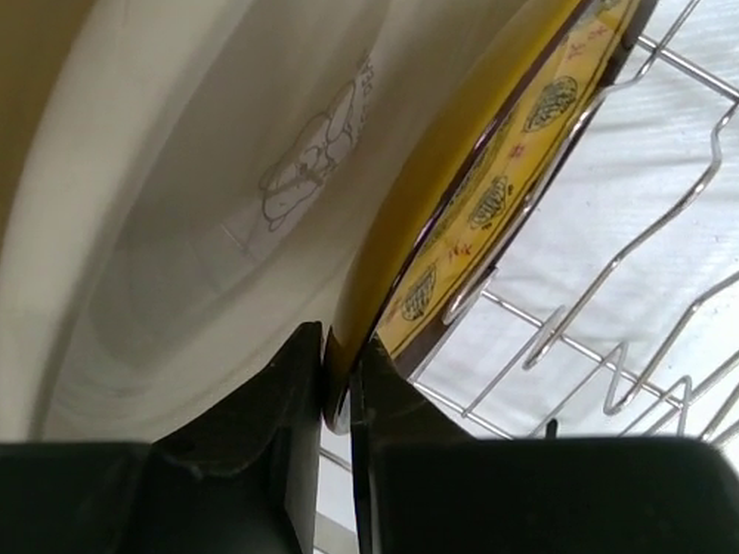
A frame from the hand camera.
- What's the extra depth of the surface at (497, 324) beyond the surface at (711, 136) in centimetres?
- 5.8cm.
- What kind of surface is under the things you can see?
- There is a white surface beneath a metal wire rack.
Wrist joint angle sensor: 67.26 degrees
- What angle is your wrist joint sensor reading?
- 67.26 degrees
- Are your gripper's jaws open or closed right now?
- Your gripper is closed, with its jaws nearly together around the edge of a dish.
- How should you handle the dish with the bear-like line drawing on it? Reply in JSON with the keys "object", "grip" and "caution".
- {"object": "white dish with a bear-like line drawing", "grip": "hold it gently but securely by the rim", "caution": "move it slowly and avoid knocking it against nearby dishes, as it may be breakable"}
